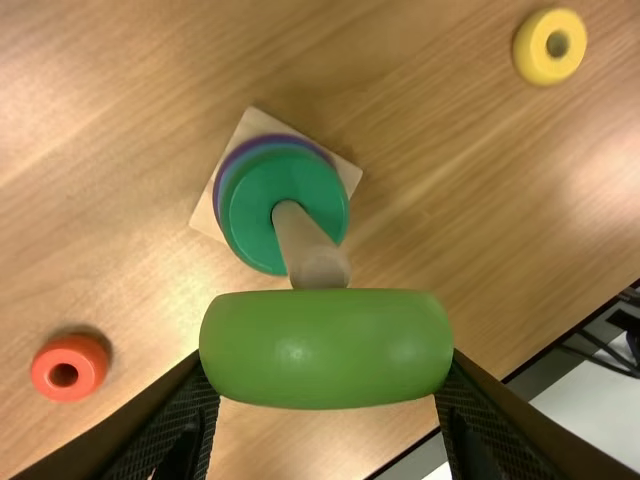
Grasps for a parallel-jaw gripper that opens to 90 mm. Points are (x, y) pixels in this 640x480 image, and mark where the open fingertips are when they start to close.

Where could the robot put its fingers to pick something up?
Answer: [[28, 335], [118, 386]]

